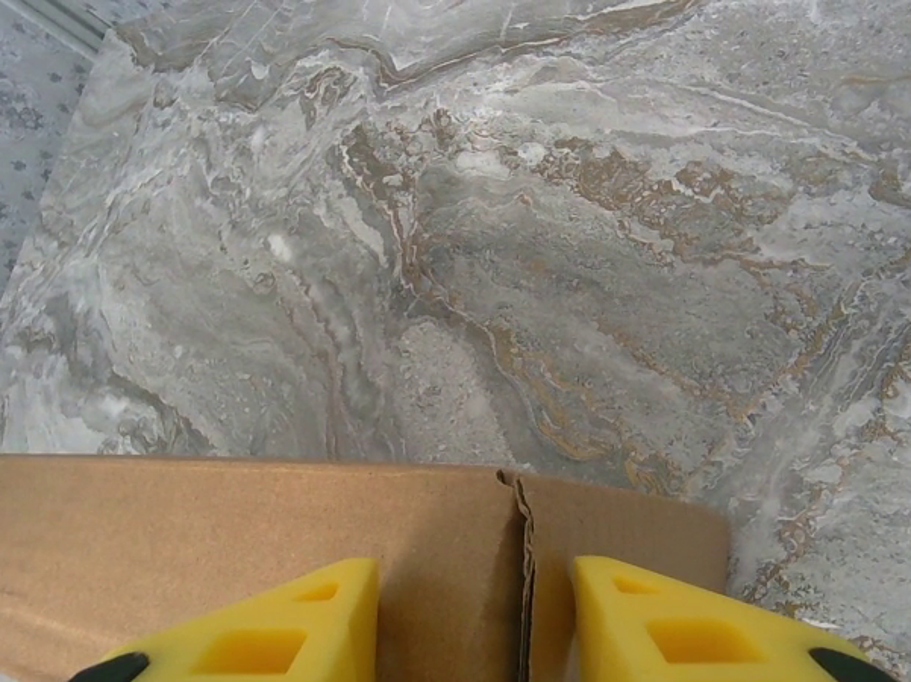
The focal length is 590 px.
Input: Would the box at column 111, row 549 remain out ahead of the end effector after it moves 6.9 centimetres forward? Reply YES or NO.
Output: NO
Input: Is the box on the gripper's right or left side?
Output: left
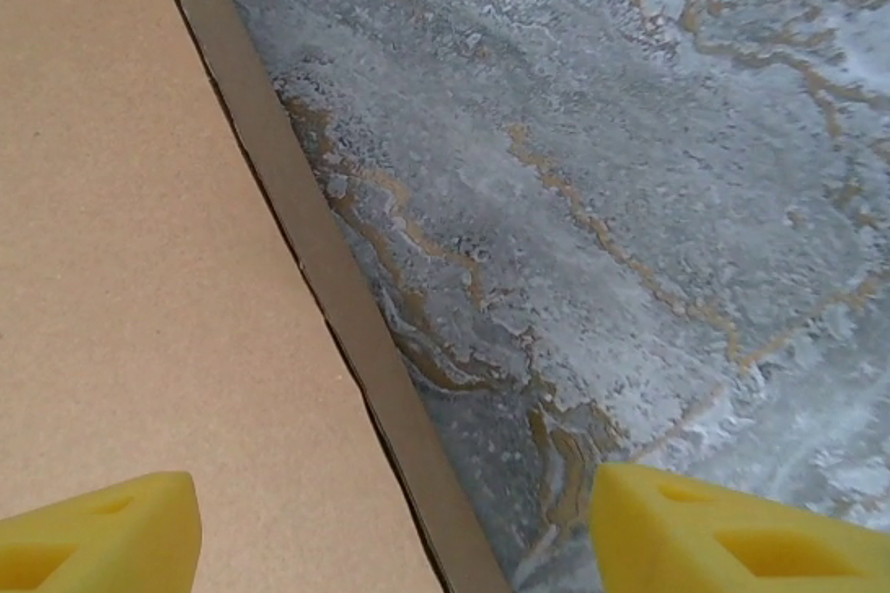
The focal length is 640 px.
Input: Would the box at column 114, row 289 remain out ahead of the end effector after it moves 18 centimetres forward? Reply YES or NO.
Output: NO
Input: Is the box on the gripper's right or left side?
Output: left
